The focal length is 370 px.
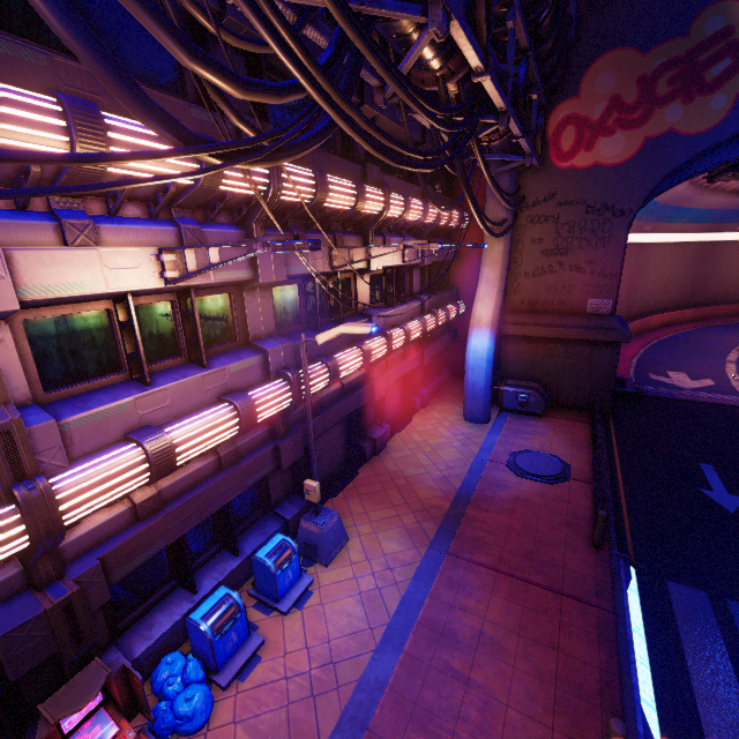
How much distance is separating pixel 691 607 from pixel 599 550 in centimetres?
189

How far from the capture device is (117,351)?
6.43m

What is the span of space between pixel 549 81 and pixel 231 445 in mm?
16679

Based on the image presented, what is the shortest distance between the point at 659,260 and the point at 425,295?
28.9 meters

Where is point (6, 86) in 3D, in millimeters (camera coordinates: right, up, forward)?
(-3989, 3114, 4059)

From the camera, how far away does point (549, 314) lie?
17578 millimetres

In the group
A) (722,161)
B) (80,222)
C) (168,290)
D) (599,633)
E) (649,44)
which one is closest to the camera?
(80,222)

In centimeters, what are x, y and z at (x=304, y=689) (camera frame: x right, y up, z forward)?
(-118, -579, 668)

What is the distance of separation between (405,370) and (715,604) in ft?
37.1

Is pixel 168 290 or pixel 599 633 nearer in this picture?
pixel 168 290

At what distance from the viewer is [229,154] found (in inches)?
137

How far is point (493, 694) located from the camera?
651 cm

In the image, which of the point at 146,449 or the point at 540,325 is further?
the point at 540,325

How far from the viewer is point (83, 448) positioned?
555cm

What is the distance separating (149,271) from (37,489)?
348cm

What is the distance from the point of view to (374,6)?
4832 millimetres

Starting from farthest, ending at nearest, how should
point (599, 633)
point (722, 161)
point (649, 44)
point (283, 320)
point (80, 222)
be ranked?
point (722, 161), point (649, 44), point (283, 320), point (599, 633), point (80, 222)

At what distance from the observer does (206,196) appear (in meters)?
6.68

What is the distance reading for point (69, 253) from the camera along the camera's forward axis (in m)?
5.12

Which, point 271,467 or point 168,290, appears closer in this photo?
point 168,290

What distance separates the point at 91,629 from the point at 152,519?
1.69 metres

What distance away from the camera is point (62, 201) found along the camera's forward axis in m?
5.29

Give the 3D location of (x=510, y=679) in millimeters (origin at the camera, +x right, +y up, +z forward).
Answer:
(2575, -5644, 6727)
